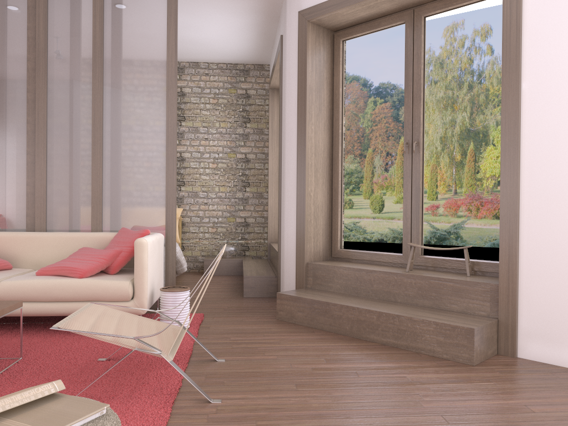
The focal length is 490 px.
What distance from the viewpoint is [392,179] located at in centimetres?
444

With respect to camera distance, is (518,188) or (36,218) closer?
(518,188)

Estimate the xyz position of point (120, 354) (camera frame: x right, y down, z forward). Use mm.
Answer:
(-1078, 935, 3245)

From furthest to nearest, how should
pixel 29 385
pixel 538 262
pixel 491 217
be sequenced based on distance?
pixel 491 217 → pixel 538 262 → pixel 29 385

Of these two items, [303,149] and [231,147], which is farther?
[231,147]

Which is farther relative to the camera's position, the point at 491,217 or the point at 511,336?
the point at 491,217

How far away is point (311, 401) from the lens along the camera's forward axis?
252cm

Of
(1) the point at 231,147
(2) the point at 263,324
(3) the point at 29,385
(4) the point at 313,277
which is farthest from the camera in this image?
(1) the point at 231,147

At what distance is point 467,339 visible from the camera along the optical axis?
10.4 feet

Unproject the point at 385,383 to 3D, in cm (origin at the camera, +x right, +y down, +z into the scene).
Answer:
(58, 97, 280)

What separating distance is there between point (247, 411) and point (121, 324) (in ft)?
3.04

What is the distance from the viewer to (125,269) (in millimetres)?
4346

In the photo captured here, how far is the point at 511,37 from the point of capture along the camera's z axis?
3.32m

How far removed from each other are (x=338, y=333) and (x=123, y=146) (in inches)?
106

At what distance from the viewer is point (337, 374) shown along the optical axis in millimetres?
2948

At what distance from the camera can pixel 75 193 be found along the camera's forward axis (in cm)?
476

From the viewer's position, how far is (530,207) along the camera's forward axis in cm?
327

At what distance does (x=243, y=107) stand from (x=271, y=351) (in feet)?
16.5

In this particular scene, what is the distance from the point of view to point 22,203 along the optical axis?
4759 mm

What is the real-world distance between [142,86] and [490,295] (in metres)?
3.59

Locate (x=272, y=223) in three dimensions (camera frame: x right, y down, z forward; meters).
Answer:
(-0.18, 0.15, 7.28)

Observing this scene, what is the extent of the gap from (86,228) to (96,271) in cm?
107

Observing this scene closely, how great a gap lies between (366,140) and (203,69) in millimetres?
3902
